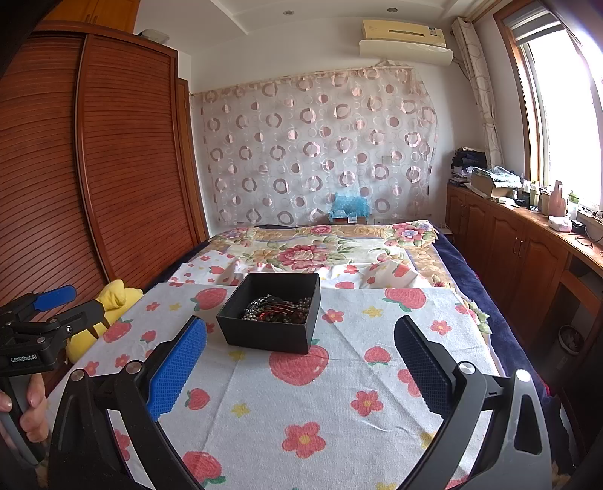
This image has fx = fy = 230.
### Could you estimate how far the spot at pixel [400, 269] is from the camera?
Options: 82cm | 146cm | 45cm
82cm

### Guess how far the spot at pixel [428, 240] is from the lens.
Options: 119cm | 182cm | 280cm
119cm

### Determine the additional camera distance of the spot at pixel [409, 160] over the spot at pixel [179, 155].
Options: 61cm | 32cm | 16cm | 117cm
61cm

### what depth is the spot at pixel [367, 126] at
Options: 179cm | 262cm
179cm

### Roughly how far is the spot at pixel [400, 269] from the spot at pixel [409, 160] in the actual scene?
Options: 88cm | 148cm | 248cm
148cm

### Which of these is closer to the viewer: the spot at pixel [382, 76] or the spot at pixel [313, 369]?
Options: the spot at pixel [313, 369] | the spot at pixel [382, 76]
the spot at pixel [313, 369]

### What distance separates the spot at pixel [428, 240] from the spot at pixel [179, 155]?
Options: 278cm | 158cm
158cm

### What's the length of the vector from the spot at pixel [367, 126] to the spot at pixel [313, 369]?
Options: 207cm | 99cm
207cm

